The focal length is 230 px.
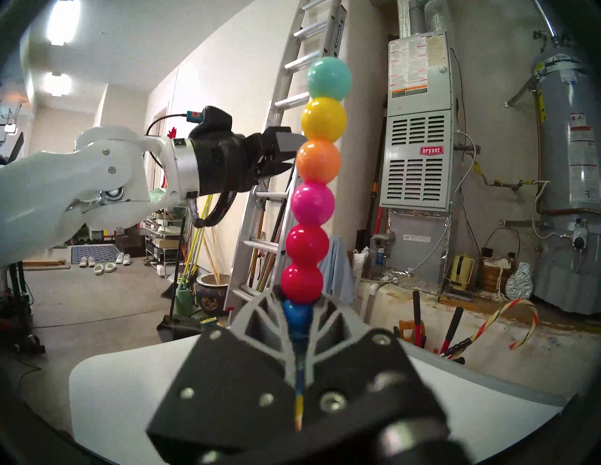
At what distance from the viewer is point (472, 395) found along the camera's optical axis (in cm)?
24.2

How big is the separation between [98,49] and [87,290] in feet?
11.615

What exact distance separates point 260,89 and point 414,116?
1356 mm

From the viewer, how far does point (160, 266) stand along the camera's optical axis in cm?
276.8

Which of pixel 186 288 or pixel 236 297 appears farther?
pixel 186 288

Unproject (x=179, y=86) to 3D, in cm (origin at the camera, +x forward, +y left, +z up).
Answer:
(315.7, 178.4, 214.2)

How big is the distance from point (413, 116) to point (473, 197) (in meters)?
0.847

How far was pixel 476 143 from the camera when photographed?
4.912 feet

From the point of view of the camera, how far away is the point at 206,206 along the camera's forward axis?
2.308m

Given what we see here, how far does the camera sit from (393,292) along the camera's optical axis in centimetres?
122.3

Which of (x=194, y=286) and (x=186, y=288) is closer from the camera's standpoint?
(x=186, y=288)

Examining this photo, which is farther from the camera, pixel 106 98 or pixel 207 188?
pixel 106 98

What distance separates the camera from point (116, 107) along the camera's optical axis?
3.957 meters

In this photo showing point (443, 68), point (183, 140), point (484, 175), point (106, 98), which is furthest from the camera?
point (106, 98)

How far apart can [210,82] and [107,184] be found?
9.742ft

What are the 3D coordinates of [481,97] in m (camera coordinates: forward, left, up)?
(1.448, -1.394, 0.981)

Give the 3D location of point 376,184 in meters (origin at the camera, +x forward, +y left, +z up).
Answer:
(1.727, -0.611, 0.330)

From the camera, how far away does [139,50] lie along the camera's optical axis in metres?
2.818

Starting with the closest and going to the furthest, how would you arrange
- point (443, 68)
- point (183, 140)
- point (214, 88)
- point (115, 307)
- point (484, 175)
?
point (183, 140) < point (443, 68) < point (484, 175) < point (115, 307) < point (214, 88)

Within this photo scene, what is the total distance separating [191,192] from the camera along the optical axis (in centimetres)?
25.7

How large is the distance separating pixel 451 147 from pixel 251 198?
1.116 metres

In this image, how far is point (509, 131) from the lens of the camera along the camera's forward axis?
1340 millimetres

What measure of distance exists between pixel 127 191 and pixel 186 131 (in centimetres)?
326.2
